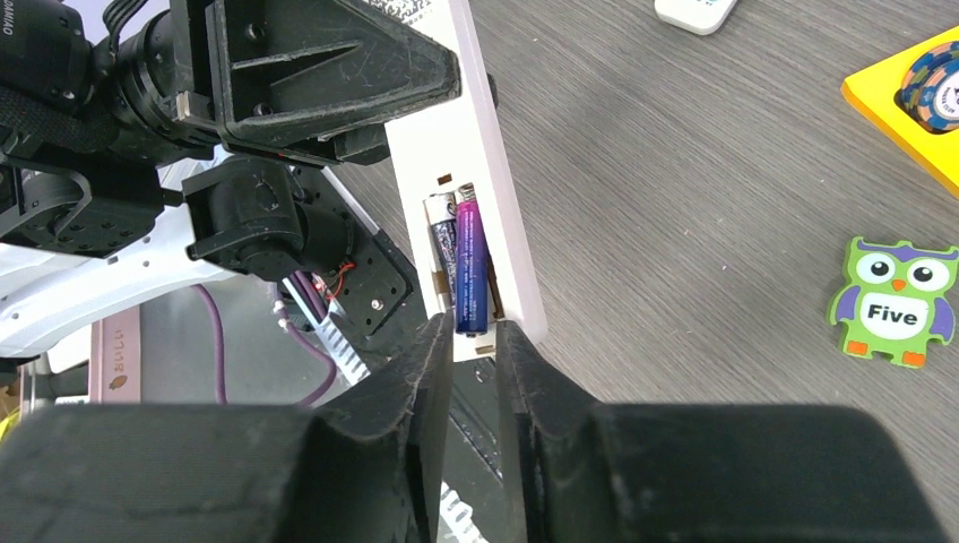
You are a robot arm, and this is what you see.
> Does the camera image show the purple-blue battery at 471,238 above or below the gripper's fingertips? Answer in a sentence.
In the camera image, the purple-blue battery at 471,238 is above the gripper's fingertips.
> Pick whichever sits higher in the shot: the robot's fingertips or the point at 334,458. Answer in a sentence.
The robot's fingertips are higher in the shot.
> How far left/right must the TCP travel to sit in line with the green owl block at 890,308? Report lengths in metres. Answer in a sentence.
To be in line with the green owl block at 890,308, the fingertips should slide 0.232 m right.
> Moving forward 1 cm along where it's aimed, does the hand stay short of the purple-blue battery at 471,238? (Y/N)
Y
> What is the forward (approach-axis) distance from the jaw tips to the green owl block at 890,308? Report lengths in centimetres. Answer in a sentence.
The along-axis distance from the fingertips to the green owl block at 890,308 works out to 7.6 cm.
